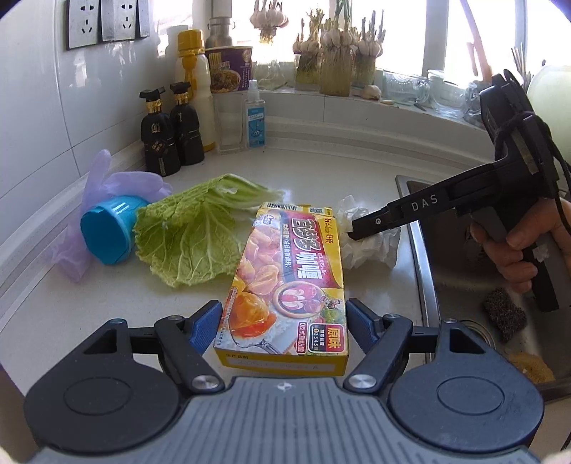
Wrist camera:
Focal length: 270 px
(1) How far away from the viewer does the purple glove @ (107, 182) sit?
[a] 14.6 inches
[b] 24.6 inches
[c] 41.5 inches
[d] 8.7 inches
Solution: [d] 8.7 inches
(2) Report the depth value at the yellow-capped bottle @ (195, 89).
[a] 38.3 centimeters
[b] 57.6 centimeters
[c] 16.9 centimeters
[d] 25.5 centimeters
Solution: [a] 38.3 centimeters
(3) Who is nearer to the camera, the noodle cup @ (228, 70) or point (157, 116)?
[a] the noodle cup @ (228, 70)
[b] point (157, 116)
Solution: [b] point (157, 116)
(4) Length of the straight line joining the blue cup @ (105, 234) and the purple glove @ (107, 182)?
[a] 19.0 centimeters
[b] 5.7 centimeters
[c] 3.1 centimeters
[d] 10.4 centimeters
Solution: [b] 5.7 centimeters
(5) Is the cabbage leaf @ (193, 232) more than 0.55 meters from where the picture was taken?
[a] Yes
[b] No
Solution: [b] No
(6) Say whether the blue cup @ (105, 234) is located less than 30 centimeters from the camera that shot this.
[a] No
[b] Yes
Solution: [b] Yes
